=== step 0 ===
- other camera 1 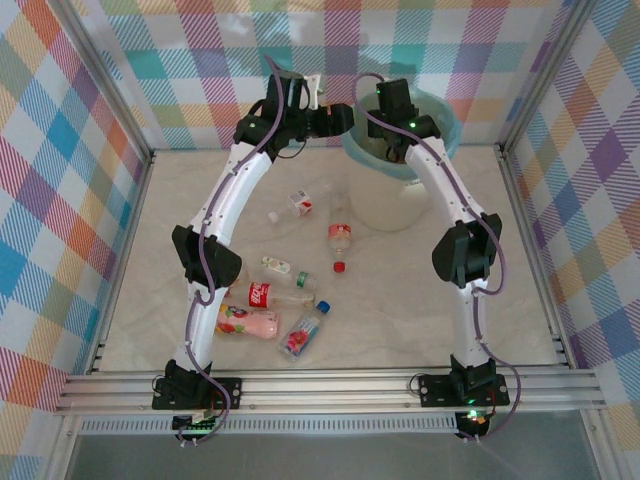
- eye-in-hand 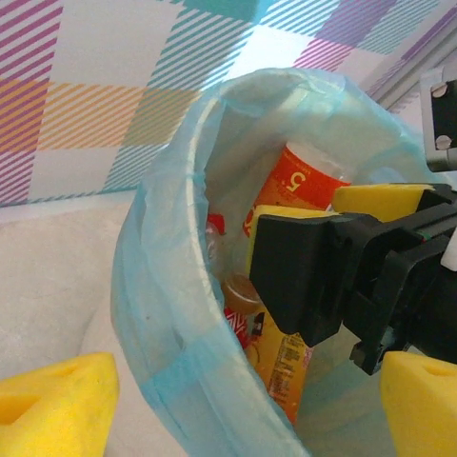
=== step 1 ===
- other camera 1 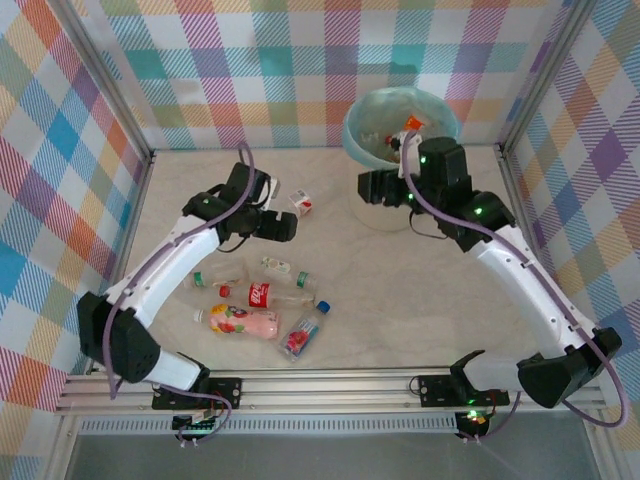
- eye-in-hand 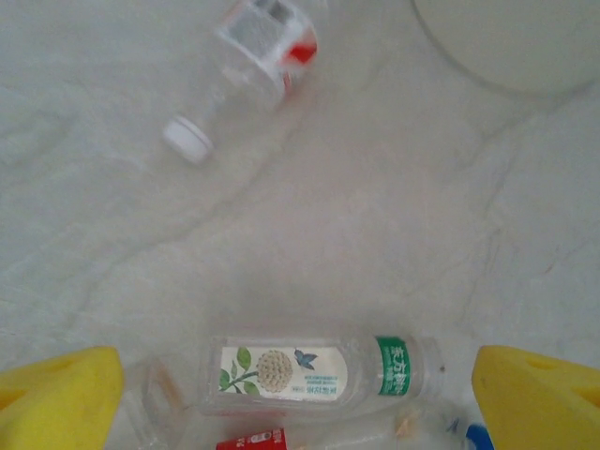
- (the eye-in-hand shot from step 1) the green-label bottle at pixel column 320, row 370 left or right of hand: right
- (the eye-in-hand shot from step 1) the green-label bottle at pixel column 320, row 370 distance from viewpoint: 22.1 centimeters
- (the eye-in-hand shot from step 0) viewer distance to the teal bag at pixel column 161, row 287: 13.4 centimeters
